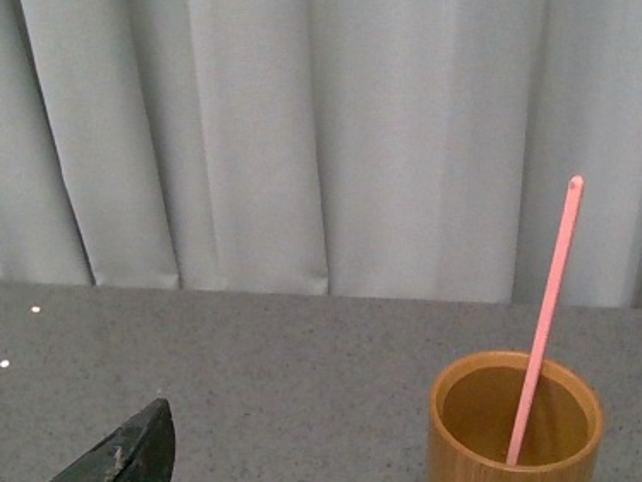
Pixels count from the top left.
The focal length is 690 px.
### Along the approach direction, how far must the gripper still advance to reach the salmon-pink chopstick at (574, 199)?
23 cm

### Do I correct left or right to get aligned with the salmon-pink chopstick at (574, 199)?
right

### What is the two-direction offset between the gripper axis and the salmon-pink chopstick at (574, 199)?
8 cm to the right, 7 cm down

